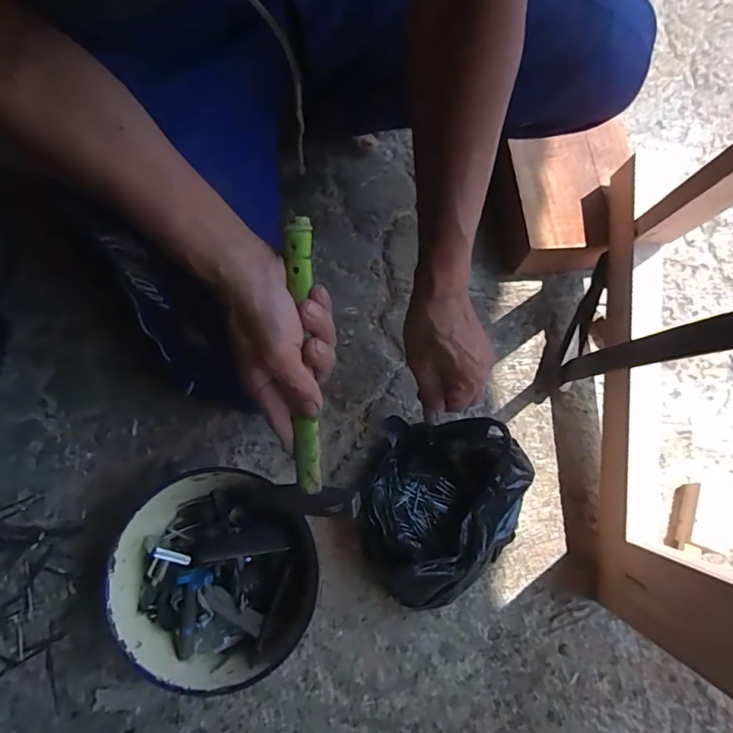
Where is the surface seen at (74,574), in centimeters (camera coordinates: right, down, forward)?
(-29.9, 21.3, 49.3)

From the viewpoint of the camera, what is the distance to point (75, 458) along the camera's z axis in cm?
53.5

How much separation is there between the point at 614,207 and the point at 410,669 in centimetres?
55.1

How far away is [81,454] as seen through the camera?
0.537 meters

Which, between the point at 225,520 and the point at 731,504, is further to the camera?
the point at 731,504

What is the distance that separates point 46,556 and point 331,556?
29.5 centimetres

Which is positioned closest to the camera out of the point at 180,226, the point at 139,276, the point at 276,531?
the point at 180,226

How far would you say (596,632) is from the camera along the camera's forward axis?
19.72 inches

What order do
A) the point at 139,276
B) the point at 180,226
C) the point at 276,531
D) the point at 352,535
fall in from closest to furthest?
1. the point at 180,226
2. the point at 139,276
3. the point at 276,531
4. the point at 352,535

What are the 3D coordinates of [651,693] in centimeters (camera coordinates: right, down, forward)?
(29.2, 33.4, 49.0)

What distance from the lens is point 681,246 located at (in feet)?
2.072

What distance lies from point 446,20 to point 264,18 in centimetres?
16.2

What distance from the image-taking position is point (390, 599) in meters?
0.504

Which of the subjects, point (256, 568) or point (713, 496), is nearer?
point (256, 568)

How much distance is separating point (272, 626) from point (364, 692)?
127 millimetres

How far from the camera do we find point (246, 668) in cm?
42.0

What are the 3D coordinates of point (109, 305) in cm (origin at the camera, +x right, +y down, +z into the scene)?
(-30.4, -7.2, 57.0)

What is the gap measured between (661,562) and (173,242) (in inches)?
18.67

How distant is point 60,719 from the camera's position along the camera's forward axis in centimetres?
46.4

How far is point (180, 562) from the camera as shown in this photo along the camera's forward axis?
17.53 inches

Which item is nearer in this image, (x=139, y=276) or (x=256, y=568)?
(x=139, y=276)

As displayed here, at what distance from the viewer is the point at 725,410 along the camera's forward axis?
57.3 cm

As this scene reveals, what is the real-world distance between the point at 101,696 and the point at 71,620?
7.8 cm
